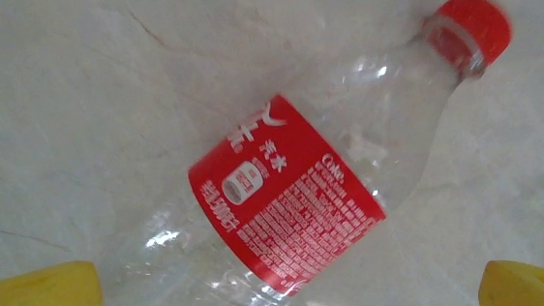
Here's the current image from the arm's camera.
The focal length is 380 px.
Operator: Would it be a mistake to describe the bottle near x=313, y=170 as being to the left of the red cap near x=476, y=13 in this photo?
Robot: No.
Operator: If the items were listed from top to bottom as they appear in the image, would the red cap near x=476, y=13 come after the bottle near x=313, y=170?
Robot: No.
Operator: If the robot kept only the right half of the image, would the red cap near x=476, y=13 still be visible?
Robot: Yes.
